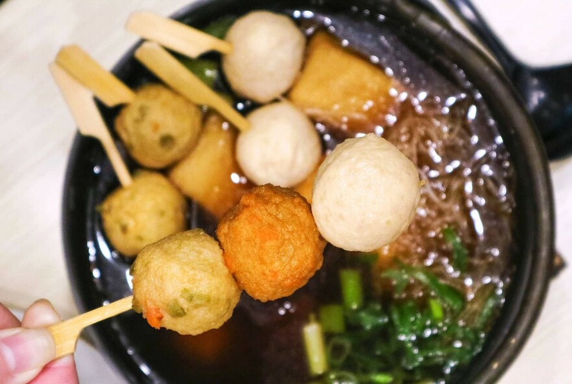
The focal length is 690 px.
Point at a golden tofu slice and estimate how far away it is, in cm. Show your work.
Position in the image: (212, 169)
Edge pixels: (212, 213), (213, 113)
Apparent span = sqrt((213 - 212)**2 + (213 - 113)**2) = 100 px
Actual span ~ 4.1 cm
Depth = focal length * actual span / apparent span = 690 * 4.1 / 100 = 28.3 cm
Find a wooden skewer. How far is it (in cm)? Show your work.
Position in the image: (90, 118)
Edge pixels: (53, 63), (130, 183)
Apparent span = sqrt((130 - 53)**2 + (183 - 63)**2) = 143 px
Actual span ~ 5.4 cm
Depth = focal length * actual span / apparent span = 690 * 5.4 / 143 = 26.1 cm
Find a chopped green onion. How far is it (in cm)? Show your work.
Position in the image: (314, 347)
Edge pixels: (311, 315), (318, 374)
Apparent span = sqrt((318 - 311)**2 + (374 - 315)**2) = 59 px
Actual span ~ 2.4 cm
Depth = focal length * actual span / apparent span = 690 * 2.4 / 59 = 28.1 cm
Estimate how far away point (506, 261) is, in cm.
27.4
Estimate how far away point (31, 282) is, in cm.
29.0
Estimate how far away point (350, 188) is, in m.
0.201
